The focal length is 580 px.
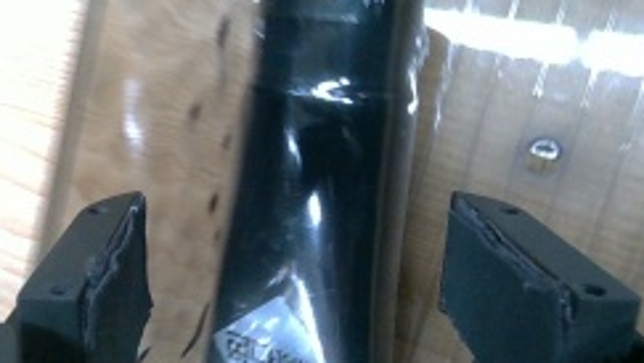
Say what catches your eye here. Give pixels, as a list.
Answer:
- clear tray [123,43]

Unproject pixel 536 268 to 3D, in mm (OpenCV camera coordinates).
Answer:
(28, 12, 80)

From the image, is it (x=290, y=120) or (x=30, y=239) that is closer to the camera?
(x=290, y=120)

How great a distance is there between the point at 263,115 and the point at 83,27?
96 millimetres

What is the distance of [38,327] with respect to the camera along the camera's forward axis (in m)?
0.07

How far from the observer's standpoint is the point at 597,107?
14.1 cm

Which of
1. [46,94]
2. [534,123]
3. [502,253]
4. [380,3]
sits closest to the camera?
[502,253]

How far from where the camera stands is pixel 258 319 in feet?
0.46

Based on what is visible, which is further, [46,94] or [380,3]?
[46,94]

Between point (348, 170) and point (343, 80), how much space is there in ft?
0.06

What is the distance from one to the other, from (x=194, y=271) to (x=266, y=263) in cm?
4.8

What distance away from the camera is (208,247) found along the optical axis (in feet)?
0.56

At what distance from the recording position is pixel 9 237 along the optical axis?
20.0 cm

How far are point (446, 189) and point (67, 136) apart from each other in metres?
0.13

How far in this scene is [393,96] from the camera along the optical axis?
4.90 inches

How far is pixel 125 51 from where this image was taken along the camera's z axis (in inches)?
7.12

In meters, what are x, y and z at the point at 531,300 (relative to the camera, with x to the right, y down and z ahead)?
(0.027, 0.016, 0.079)

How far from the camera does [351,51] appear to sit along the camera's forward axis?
120 millimetres
